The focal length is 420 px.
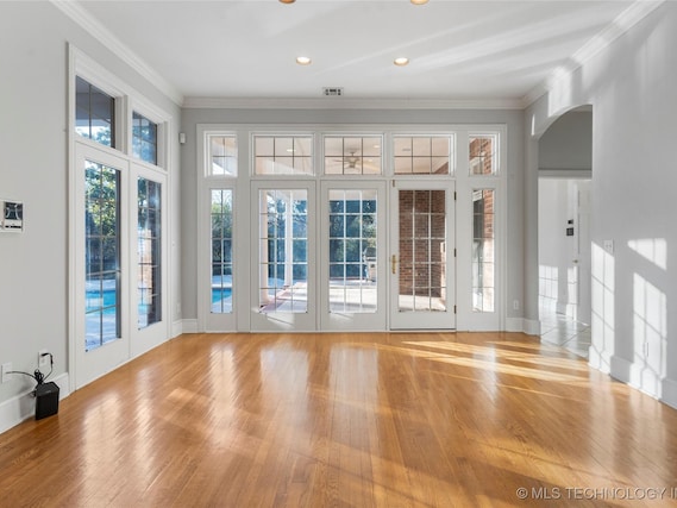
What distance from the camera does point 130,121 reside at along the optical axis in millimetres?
4295

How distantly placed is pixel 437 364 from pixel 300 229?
255 centimetres

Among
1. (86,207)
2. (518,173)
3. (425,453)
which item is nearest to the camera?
(425,453)

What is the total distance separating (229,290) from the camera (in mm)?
5568

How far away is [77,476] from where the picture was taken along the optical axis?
6.96 ft

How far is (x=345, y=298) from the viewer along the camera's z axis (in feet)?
18.2

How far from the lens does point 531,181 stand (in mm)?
5303

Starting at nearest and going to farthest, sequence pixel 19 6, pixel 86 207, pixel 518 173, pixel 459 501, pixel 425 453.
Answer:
pixel 459 501, pixel 425 453, pixel 19 6, pixel 86 207, pixel 518 173

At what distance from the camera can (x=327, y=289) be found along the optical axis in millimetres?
5509

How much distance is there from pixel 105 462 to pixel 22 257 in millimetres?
1518

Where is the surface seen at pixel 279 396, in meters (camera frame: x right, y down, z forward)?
(-0.45, 1.08, 3.16)

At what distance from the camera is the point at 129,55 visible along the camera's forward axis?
13.7 feet

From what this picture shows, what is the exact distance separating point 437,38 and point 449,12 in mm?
438

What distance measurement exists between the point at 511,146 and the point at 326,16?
3.15 metres

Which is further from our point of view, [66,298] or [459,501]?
[66,298]

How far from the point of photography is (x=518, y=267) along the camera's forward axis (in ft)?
17.8

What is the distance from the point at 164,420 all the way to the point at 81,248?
1643 mm

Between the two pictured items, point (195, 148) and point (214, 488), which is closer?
point (214, 488)

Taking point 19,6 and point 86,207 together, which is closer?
point 19,6

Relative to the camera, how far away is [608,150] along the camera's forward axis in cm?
366

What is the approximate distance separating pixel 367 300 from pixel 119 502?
3917mm

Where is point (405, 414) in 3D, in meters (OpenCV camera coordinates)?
(0.45, 1.09, 2.81)

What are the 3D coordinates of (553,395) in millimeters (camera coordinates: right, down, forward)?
(1654, 1087, 3137)
